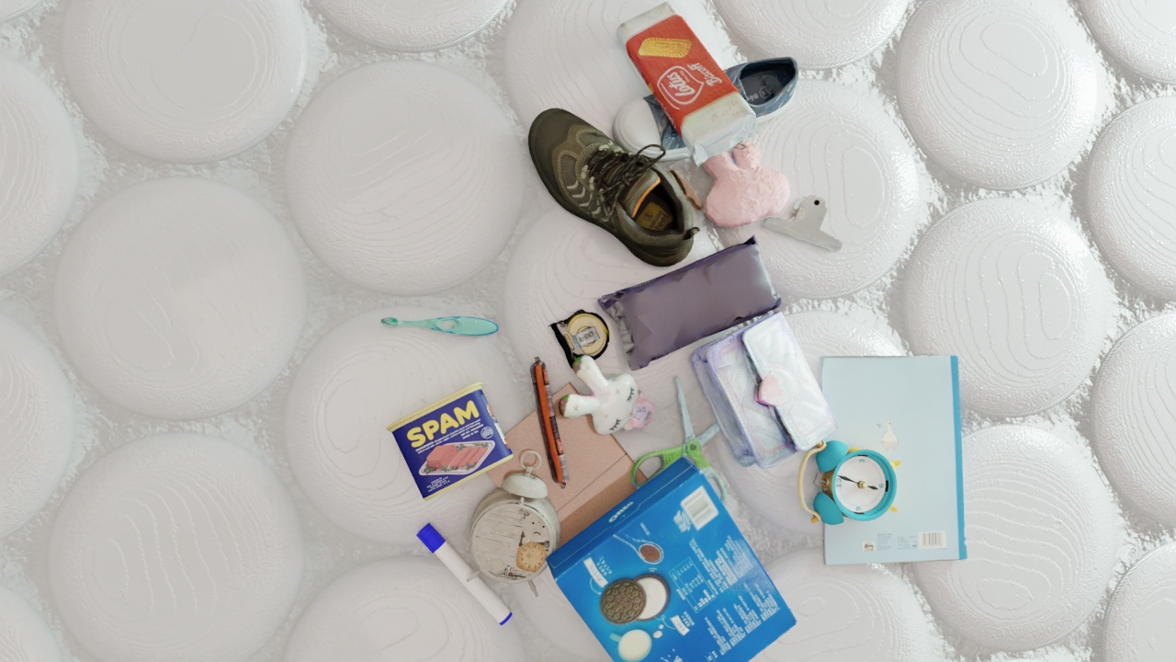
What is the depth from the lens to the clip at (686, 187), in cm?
101.2
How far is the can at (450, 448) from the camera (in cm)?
94.2
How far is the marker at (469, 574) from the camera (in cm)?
95.9
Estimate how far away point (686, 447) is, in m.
0.989
